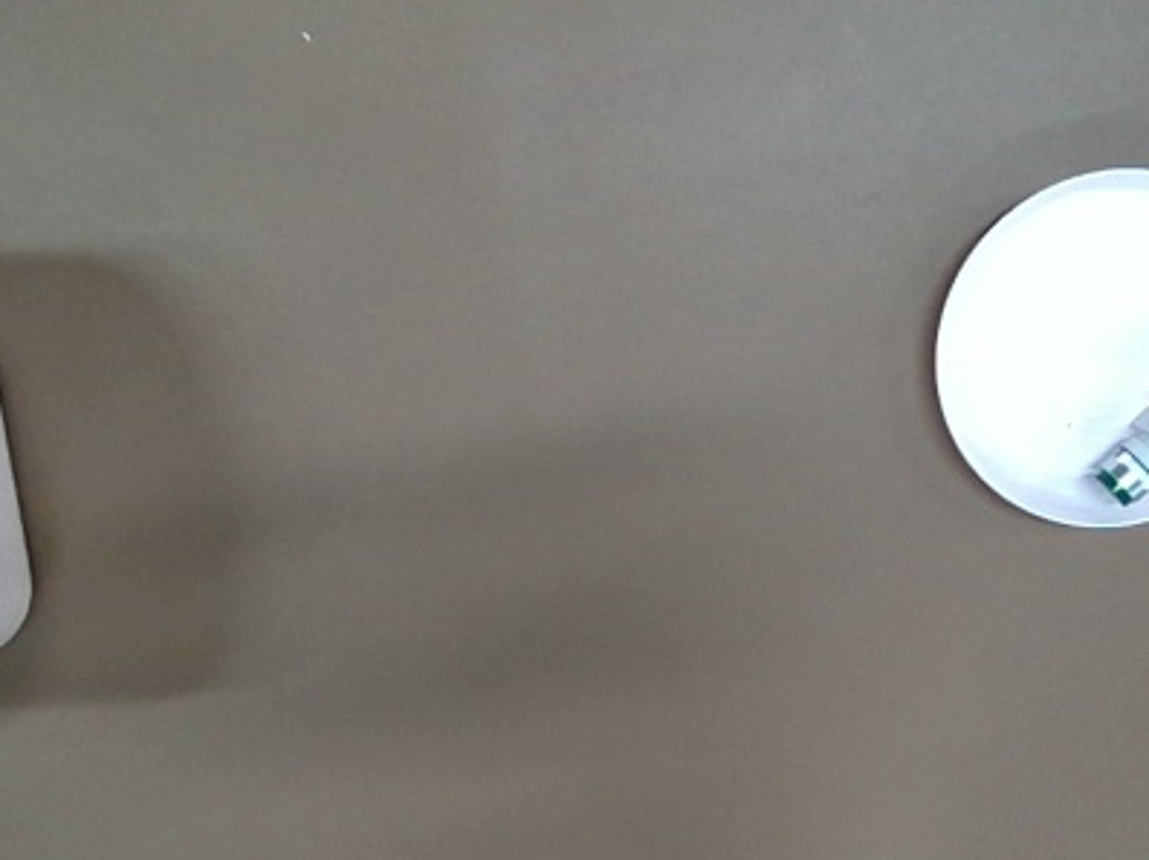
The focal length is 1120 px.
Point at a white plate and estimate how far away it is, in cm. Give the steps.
Position in the image: (1130, 282)
Edge pixels: (1115, 172), (1115, 525)
Apparent size = 525 - 172 = 353 px
Actual size ~ 18.3 cm
Distance = focal length * actual size / apparent size = 1120 * 18.3 / 353 = 58.1 cm
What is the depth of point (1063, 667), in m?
0.64
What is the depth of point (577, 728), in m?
0.65
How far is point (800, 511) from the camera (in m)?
0.62
